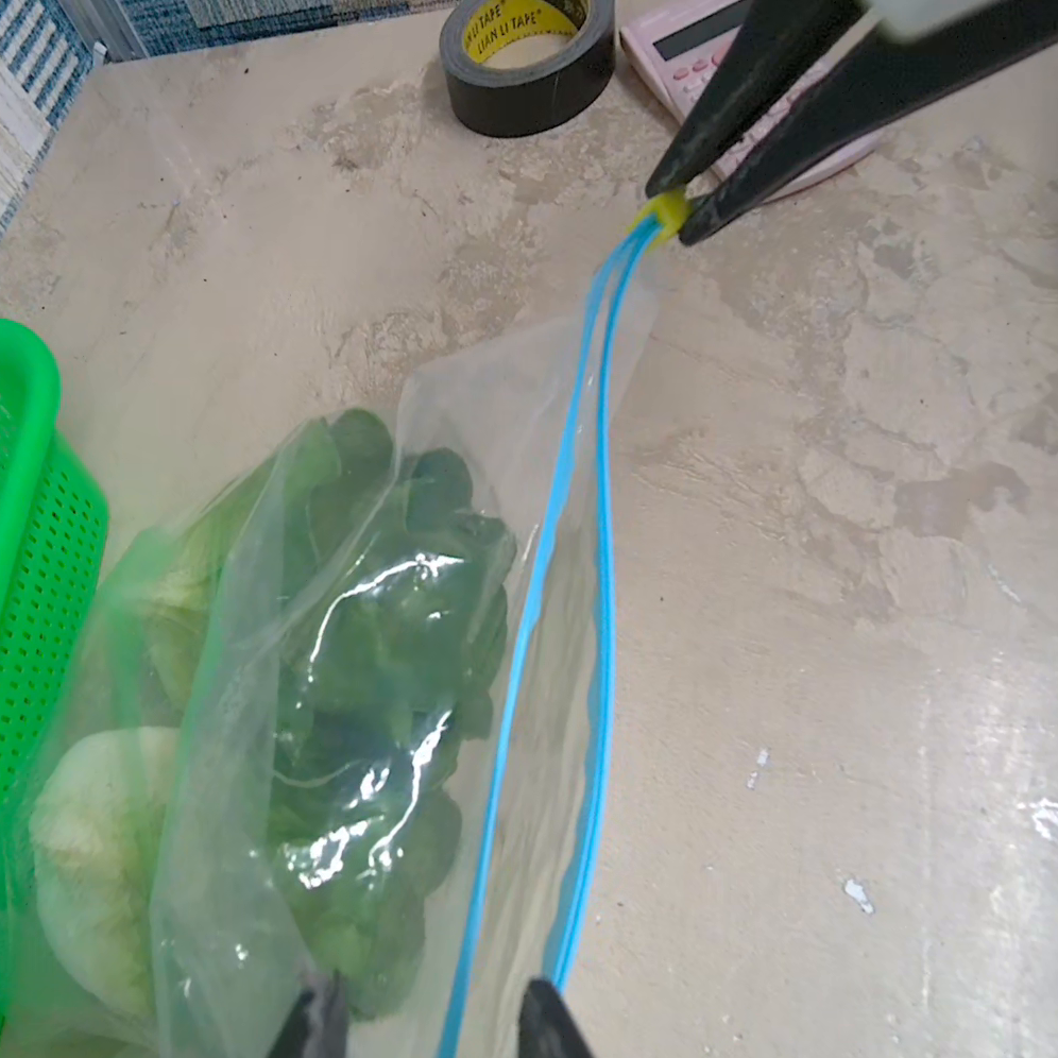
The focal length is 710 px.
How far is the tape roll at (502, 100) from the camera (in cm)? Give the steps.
Physical span ≈ 10.3 cm
Opposite edges: (442, 62), (613, 62)
Span in pixels = 613 - 442 = 171 px
Depth = focal length · physical span / span in pixels = 710 · 10.3 / 171 = 42.8 cm
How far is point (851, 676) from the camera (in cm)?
27.7
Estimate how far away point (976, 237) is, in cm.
33.0
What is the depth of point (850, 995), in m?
0.240
